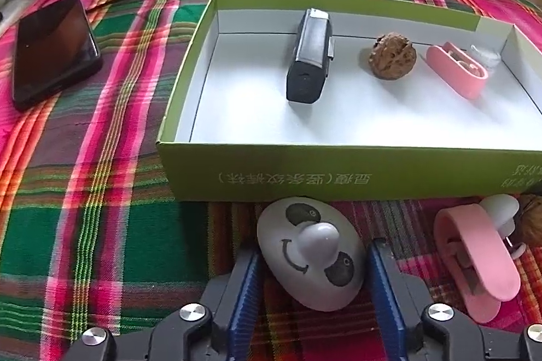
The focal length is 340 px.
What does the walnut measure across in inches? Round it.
1 inch
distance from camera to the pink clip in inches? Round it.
8 inches
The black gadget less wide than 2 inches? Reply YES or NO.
YES
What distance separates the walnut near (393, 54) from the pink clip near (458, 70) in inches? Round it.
2 inches
